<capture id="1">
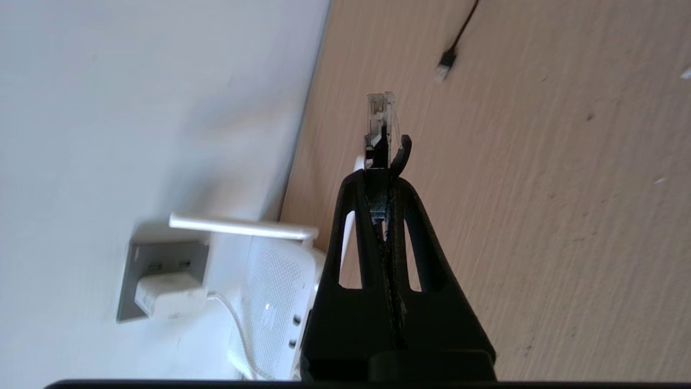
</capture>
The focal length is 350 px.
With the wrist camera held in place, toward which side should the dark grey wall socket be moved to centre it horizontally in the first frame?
Right
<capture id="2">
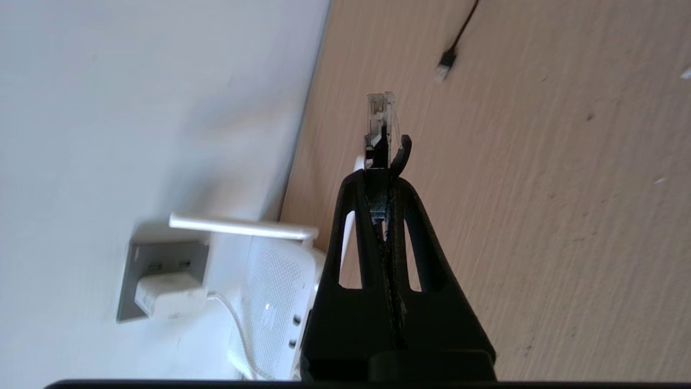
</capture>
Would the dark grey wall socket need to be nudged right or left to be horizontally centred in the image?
Right
